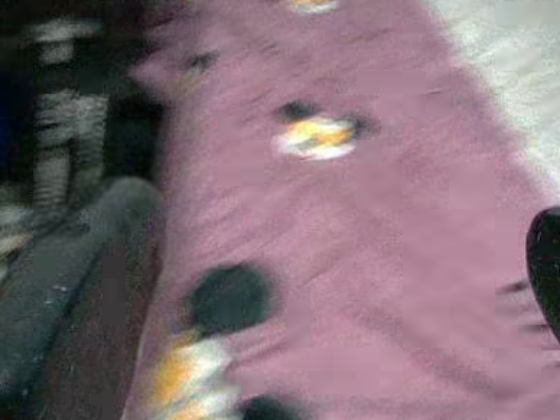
Camera-to-spot at pixel <383, 400> range?
Answer:
approx. 18.1 inches
How far does the camera sit from the spot at pixel <77, 313>?
Answer:
approx. 2.6 inches
What's nearer the camera in this picture, the spot at pixel <103, 172> or the spot at pixel <364, 217>?
Answer:
the spot at pixel <364, 217>
The spot at pixel <55, 227> — depth?
Answer:
approx. 3.3 inches
How far is the spot at pixel <93, 142> from me, looking through this camera?
Answer:
approx. 42.1 inches
i need the depth for the spot at pixel <313, 166>
Answer:
approx. 28.3 inches
Based on this photo, what's the distance between the spot at pixel <383, 400> and the spot at pixel <55, 227>?
Answer:
approx. 16.6 inches
